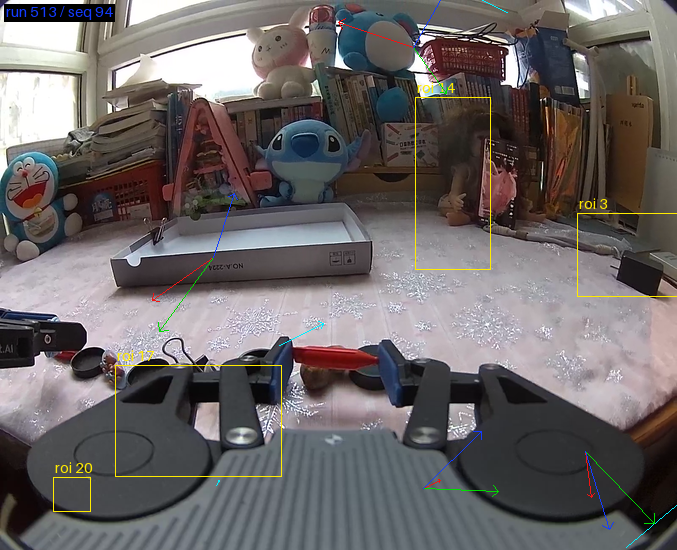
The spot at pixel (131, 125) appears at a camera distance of 540 mm.
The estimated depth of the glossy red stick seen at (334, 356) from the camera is 131 mm.
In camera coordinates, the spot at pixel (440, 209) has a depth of 590 mm.
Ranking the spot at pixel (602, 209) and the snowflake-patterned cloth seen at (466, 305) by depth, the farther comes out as the spot at pixel (602, 209).
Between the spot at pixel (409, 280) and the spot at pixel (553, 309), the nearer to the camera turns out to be the spot at pixel (553, 309).
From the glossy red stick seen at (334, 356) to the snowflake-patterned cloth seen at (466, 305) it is 182 mm.
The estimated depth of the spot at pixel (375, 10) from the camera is 638 mm.
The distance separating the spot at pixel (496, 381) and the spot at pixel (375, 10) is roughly 928 mm.
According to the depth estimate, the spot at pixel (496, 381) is 76 mm from the camera.
